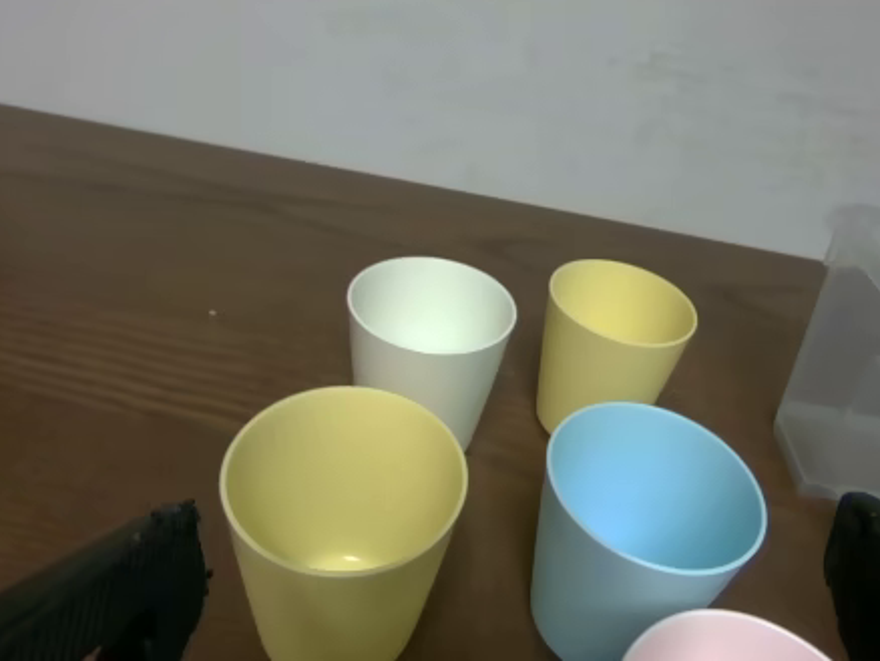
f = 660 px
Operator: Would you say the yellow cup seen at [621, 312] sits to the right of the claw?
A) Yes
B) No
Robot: A
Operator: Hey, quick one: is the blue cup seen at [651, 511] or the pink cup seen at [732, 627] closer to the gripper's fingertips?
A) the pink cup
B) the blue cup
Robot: A
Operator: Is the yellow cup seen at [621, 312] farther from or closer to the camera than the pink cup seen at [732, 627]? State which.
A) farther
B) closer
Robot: A
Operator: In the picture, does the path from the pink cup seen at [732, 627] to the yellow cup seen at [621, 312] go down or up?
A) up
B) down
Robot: A
